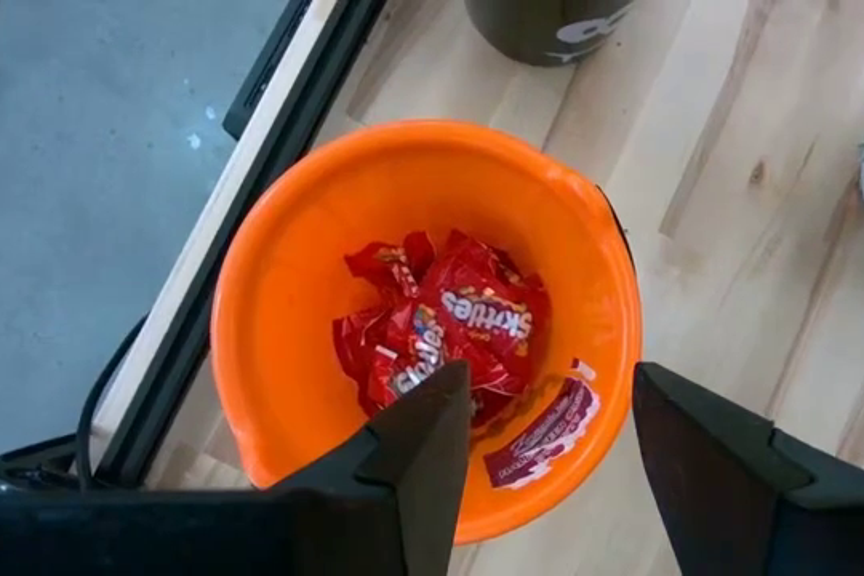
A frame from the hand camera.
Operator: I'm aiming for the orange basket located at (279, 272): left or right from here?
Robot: left
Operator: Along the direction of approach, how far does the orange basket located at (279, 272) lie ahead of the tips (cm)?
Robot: approximately 11.2 centimetres
